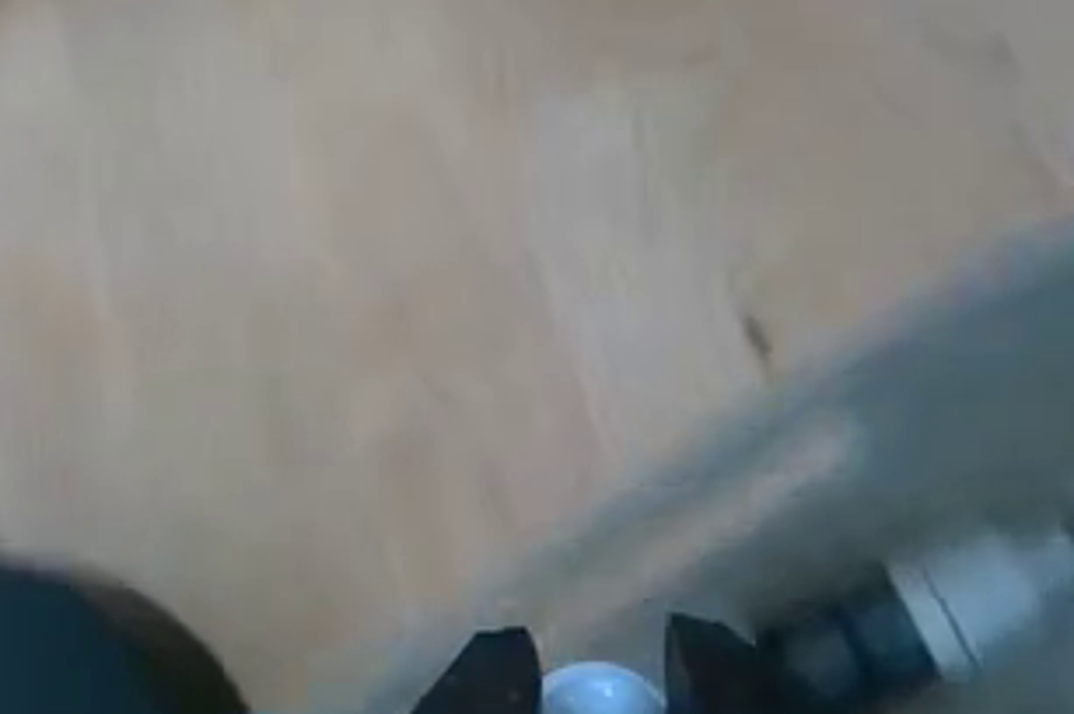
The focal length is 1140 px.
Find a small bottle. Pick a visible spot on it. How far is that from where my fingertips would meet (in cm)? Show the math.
Where the fingertips would meet: at (589, 656), depth ≈ 11.0 cm
Small bottle: at (939, 617), depth ≈ 16.6 cm
Ahead = object depth - fingertip depth = 16.6 - 11.0 = 5.6 cm
Right of the fingertips ≈ 5.7 cm
Down from the fingertips ≈ 0.4 cm
Total distance = sqrt(ahead^2 + right^2 + down^2) = sqrt(5.6^2 + 5.7^2 + 0.4^2) = 8.0 cm
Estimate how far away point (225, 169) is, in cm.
25.9
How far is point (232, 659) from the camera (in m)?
0.233
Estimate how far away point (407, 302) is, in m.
0.233
